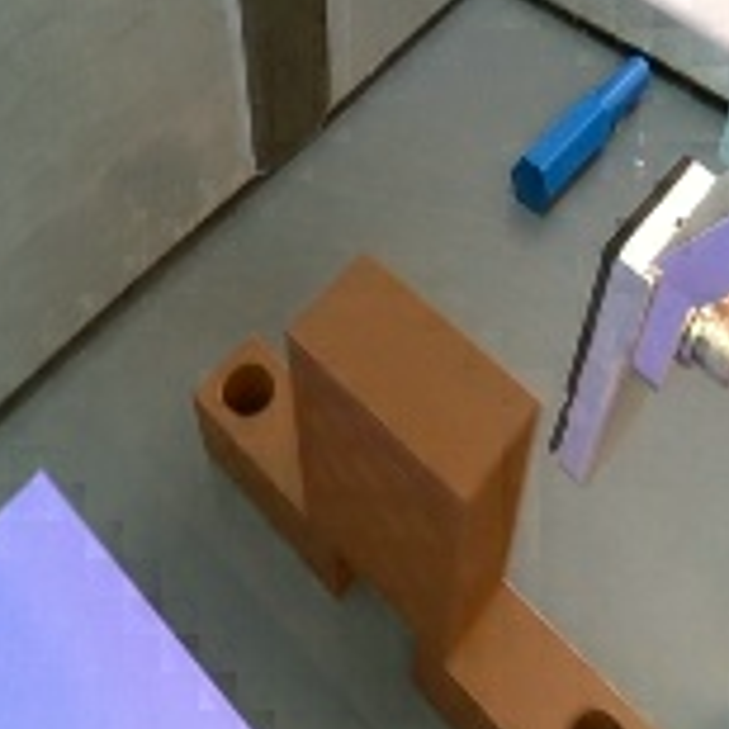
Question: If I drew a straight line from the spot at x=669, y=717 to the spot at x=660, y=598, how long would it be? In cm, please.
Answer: 3.3 centimetres

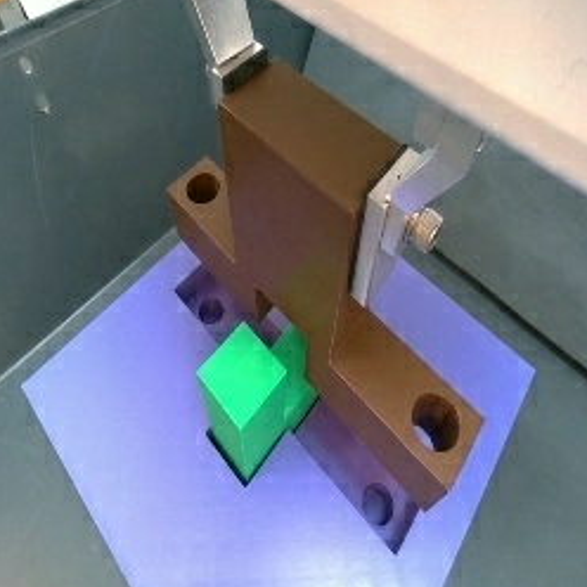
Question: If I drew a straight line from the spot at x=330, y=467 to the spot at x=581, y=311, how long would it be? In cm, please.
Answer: 23.2 centimetres

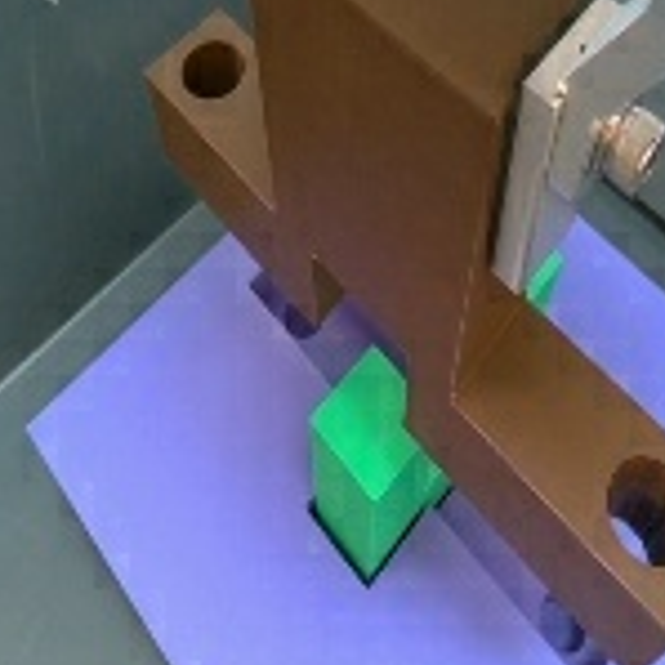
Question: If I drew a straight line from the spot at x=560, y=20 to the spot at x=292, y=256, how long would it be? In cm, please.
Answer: 9.9 centimetres

